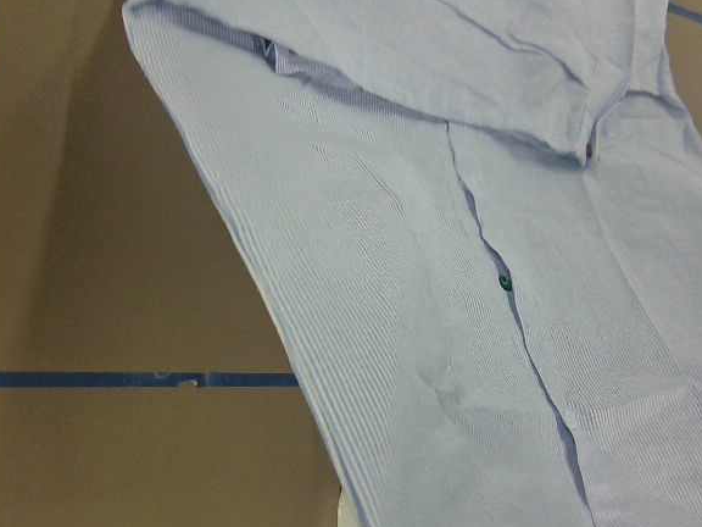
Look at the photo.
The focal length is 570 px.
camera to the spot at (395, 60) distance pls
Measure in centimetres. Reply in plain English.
Looks like 39.1 centimeters.

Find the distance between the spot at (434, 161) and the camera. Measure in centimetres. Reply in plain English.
Roughly 39.0 centimeters.

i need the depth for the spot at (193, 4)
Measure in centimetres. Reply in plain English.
Estimated at 33.1 centimeters.

